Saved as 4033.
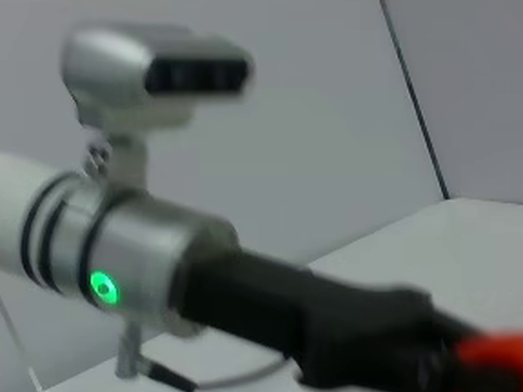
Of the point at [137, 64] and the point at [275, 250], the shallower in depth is the point at [137, 64].
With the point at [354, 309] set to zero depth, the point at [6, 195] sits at 7 centimeters.
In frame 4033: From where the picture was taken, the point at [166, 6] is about 91 centimeters away.
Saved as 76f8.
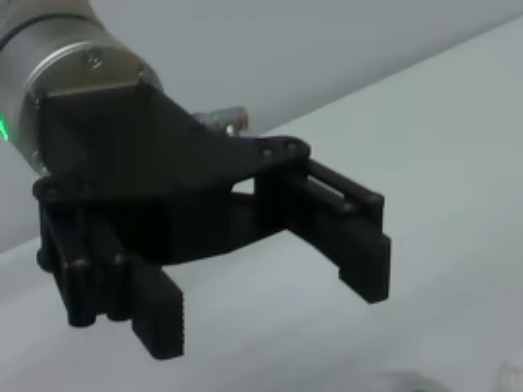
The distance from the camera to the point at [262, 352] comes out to 58 centimeters.
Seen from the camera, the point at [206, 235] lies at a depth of 38 centimeters.
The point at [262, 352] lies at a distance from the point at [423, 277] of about 9 centimeters.
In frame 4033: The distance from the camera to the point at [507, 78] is 86 centimeters.
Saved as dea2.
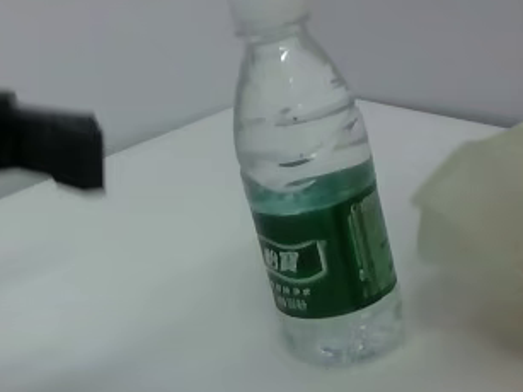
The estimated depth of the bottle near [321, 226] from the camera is 46 centimeters.
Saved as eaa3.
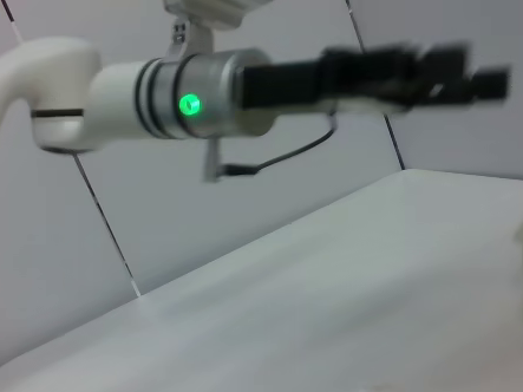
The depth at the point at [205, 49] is 51 centimeters.
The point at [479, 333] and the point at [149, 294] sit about 47 centimeters from each other.
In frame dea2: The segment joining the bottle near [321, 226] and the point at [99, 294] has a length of 23 centimeters.
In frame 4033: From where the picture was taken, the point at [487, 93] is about 89 centimeters away.
